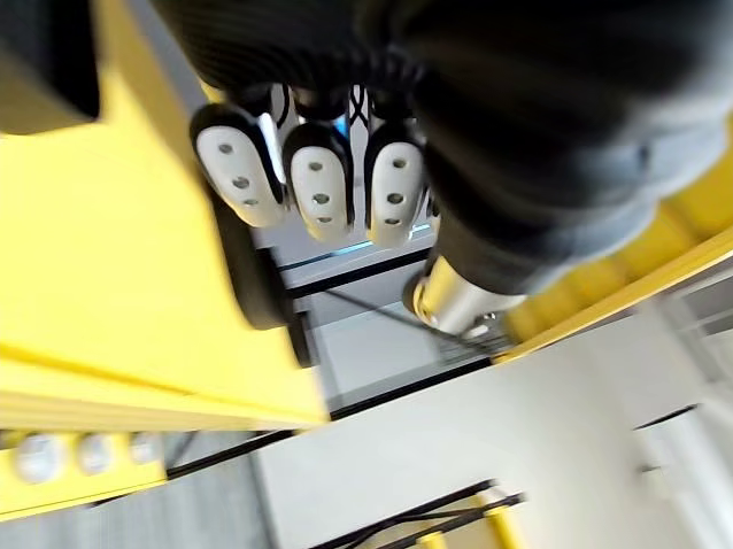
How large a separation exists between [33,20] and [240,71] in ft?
0.161

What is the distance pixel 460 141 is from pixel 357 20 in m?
0.027

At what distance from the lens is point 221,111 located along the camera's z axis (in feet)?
0.281

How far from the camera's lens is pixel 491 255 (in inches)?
3.47

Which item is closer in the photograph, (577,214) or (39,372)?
(577,214)

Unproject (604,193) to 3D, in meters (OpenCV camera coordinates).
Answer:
(0.044, -0.015, 0.063)

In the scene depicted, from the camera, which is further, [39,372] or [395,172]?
[39,372]

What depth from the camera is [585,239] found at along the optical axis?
0.241 ft

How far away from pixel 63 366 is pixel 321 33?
16.7 centimetres

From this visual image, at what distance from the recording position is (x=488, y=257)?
0.090 meters

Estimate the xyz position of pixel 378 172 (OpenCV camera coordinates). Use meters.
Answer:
(0.003, -0.025, 0.085)

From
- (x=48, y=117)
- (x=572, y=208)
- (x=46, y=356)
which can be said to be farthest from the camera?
(x=46, y=356)

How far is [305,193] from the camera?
0.312 feet

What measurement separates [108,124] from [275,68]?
23.9 centimetres

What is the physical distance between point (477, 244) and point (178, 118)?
48.4cm

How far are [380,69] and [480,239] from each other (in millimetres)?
42

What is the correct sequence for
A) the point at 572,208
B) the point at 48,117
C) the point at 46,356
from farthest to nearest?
the point at 46,356
the point at 48,117
the point at 572,208

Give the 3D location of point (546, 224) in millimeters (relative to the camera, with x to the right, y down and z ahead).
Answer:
(37, -10, 71)

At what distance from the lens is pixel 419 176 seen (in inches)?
3.40

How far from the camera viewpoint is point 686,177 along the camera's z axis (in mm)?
64

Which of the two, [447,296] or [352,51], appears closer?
[352,51]

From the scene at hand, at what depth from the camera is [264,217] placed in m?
0.112

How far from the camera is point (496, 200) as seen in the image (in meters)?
0.072
